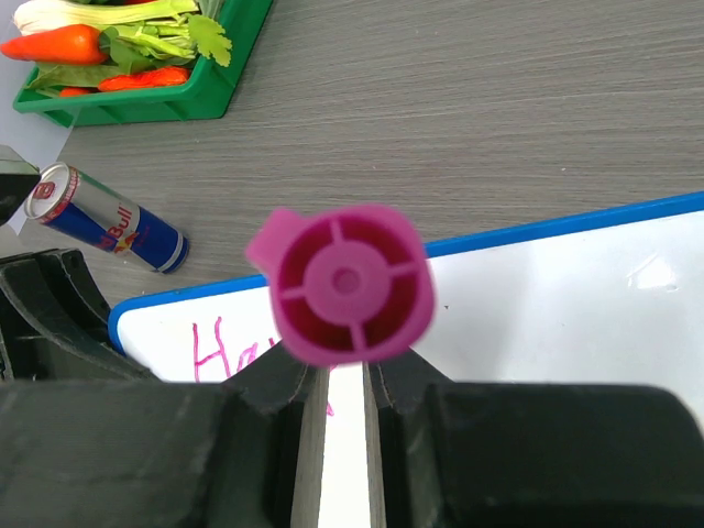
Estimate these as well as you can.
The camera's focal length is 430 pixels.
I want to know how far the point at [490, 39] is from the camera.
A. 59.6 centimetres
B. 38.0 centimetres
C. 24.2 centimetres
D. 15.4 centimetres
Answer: B.
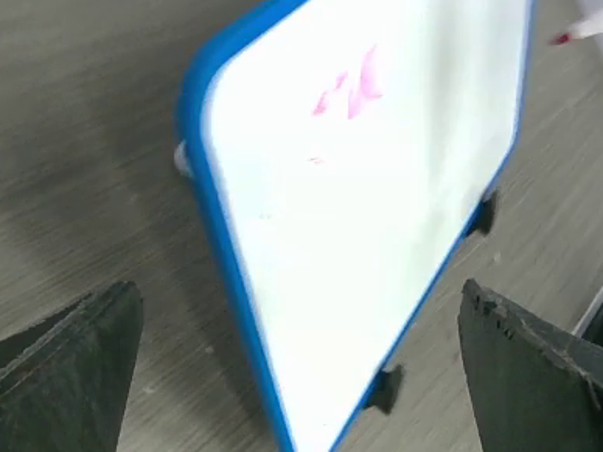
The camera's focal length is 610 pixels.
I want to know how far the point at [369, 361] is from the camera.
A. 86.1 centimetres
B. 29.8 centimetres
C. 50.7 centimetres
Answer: B.
